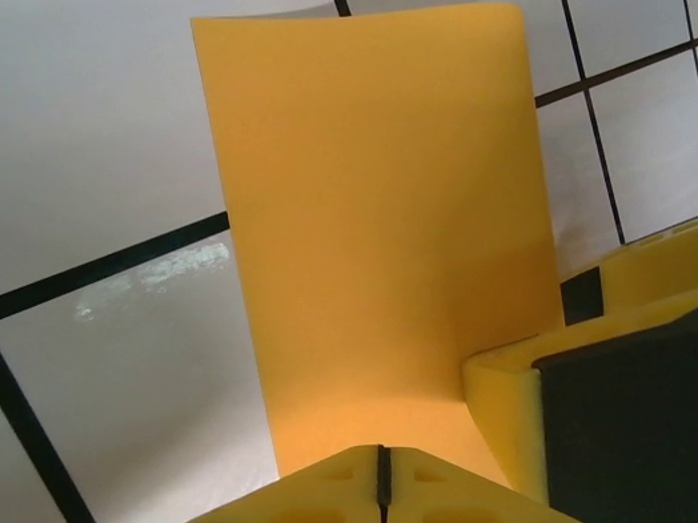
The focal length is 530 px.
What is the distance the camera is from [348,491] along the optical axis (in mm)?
73

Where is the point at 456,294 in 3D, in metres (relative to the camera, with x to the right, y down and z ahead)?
(0.031, 0.010, 0.152)

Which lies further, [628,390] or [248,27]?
[248,27]

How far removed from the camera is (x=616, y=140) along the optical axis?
20.6 cm

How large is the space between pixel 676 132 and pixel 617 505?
204mm

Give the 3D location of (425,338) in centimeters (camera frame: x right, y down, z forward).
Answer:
(2.1, 2.2, 14.6)

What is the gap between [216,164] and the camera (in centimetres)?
11.6

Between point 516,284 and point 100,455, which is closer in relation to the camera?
point 100,455

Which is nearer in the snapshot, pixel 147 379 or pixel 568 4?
pixel 147 379

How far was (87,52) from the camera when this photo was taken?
0.340ft

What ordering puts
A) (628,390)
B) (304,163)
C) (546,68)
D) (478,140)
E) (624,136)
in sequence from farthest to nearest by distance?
(624,136), (546,68), (478,140), (304,163), (628,390)

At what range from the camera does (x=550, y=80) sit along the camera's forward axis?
18.3 centimetres

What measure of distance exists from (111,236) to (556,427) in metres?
0.09

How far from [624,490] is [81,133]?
12.0cm

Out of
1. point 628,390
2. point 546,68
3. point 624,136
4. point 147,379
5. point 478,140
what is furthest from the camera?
point 624,136

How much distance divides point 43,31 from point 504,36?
12.8cm

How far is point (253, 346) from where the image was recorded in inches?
4.70

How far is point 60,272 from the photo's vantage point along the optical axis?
100mm

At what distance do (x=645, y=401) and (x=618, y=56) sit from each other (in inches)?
6.83

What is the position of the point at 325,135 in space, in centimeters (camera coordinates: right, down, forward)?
(-0.6, -3.1, 13.1)

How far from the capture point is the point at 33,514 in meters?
0.10

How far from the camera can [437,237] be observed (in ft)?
0.49

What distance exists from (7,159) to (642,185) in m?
0.22
